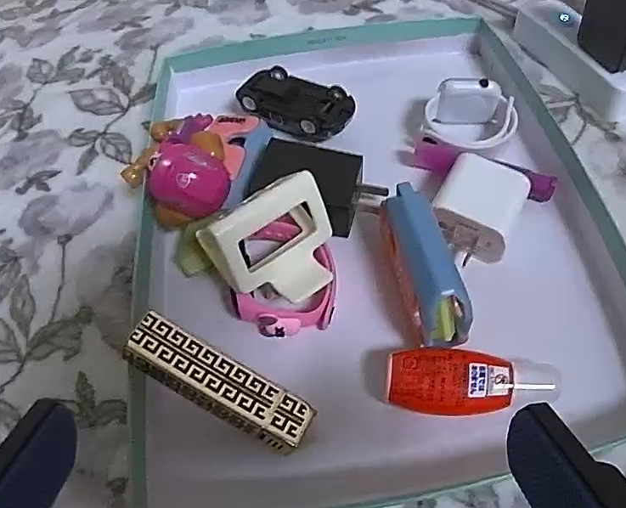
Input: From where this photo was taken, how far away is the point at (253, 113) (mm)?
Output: about 310 mm
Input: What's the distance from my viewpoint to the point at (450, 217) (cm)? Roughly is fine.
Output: about 24 cm
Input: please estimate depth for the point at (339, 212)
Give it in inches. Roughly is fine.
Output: about 10 in
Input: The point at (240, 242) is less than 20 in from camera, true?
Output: yep
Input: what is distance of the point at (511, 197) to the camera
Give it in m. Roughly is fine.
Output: about 0.24 m
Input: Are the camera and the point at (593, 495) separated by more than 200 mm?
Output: nope
